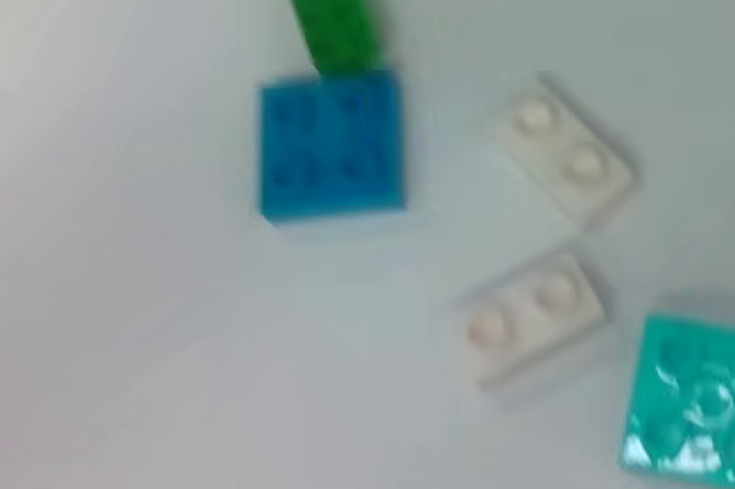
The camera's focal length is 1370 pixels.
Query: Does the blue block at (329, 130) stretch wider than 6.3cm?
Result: nope
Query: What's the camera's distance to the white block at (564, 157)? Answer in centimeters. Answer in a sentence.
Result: The distance from the camera to the white block at (564, 157) is 29.5cm.
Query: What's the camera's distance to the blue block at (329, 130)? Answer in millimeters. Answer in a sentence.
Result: From where the picture was taken, the blue block at (329, 130) is about 302mm away.
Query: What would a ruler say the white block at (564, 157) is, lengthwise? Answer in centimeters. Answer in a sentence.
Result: The actual length of the white block at (564, 157) is close to 3.2cm.
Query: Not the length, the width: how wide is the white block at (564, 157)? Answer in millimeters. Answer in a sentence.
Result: The white block at (564, 157) measures 16mm across.
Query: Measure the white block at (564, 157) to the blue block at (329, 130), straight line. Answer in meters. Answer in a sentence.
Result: Going straight from the white block at (564, 157) to the blue block at (329, 130) covers 0.053m.
